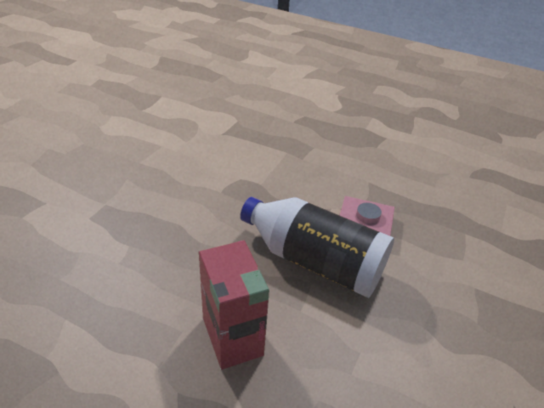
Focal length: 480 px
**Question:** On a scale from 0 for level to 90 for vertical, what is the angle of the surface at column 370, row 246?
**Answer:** Approx. 16 degrees

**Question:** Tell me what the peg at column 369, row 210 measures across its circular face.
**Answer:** Approx. 0.029 m

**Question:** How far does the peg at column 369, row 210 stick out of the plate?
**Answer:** Approx. 0.009 m

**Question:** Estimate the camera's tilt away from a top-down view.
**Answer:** Approx. 49 degrees

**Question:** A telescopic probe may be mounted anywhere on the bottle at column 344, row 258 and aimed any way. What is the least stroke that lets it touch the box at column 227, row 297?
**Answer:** Approx. 0.063 m

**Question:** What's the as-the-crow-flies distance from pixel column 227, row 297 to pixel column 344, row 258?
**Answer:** Approx. 0.147 m

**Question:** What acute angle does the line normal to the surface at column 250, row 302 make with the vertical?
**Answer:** Approx. 90 degrees

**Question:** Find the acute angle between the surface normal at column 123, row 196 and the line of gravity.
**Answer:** Approx. 0 degrees

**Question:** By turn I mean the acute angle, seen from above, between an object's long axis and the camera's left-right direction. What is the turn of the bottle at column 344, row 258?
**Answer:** Approx. 30 degrees

